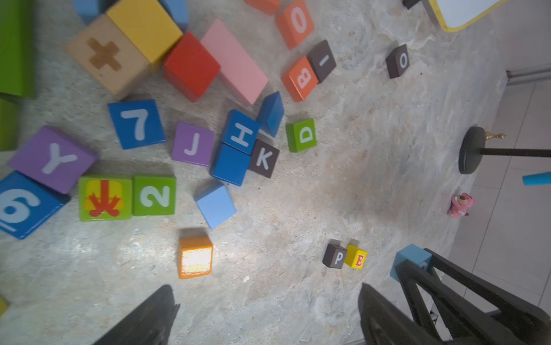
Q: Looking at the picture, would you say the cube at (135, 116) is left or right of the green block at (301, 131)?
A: Left.
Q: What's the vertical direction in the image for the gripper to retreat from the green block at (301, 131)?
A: Down.
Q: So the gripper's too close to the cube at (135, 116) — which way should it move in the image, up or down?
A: Down.
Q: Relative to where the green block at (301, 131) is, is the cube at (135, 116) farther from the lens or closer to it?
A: Closer.
